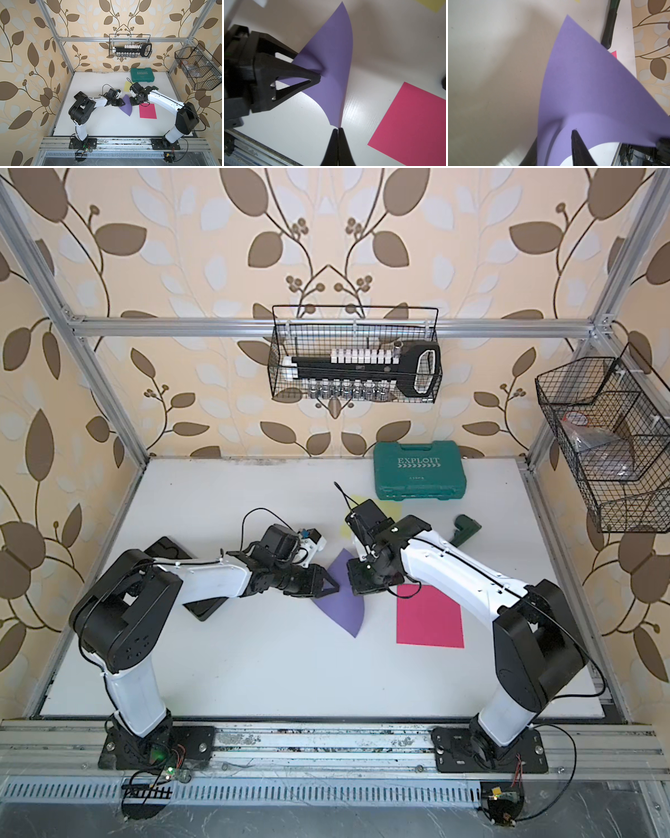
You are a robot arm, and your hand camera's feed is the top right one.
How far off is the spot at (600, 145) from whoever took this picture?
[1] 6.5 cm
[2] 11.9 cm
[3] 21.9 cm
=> 3
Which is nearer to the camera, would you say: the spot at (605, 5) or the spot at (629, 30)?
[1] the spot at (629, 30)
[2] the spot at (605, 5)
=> 2
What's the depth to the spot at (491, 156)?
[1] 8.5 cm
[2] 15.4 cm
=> 1
